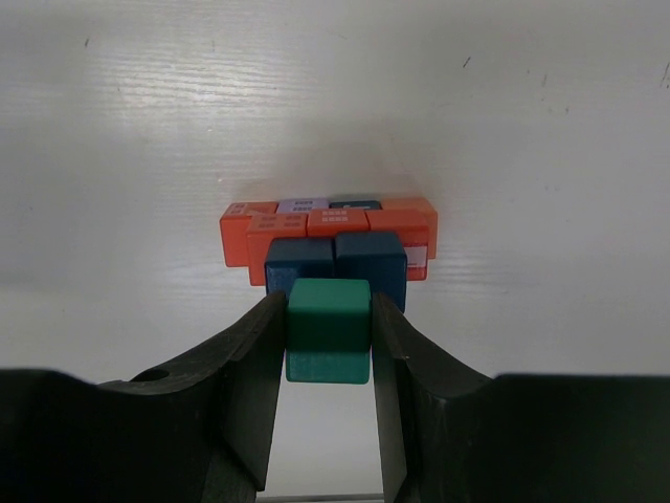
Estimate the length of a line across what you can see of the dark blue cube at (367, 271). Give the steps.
Real span ≈ 3.0 cm
Edges: (336, 271), (406, 271)
Apparent span = 406 − 336 = 70 px
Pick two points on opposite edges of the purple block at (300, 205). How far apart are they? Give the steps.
Real span ≈ 2.9 cm
Edges: (278, 206), (327, 204)
Apparent span = √((327 − 278)² + (206 − 204)²) = 49 px
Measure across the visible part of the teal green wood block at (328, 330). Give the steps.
Real span ≈ 3.7 cm
Edges: (328, 279), (328, 381)
Apparent span = 381 − 279 = 102 px
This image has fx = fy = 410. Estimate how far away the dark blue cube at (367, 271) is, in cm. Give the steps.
Distance from the camera = focal length × real span ÷ apparent span = 410 × 3.0 ÷ 70 = 17.6 cm
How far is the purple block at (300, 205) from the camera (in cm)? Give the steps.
Distance from the camera = focal length × real span ÷ apparent span = 410 × 2.9 ÷ 49 = 24.3 cm
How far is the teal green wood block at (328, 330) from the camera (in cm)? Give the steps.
Distance from the camera = focal length × real span ÷ apparent span = 410 × 3.7 ÷ 102 = 14.9 cm
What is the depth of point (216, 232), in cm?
25.6
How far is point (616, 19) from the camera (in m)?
0.22
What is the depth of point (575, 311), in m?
0.29
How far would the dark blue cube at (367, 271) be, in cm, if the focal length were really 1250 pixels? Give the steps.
Distance from the camera = focal length × real span ÷ apparent span = 1250 × 3.0 ÷ 70 = 53.6 cm
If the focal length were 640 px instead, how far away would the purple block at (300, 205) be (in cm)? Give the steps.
Distance from the camera = focal length × real span ÷ apparent span = 640 × 2.9 ÷ 49 = 37.9 cm
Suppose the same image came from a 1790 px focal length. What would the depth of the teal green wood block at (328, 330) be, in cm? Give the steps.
Distance from the camera = focal length × real span ÷ apparent span = 1790 × 3.7 ÷ 102 = 64.9 cm
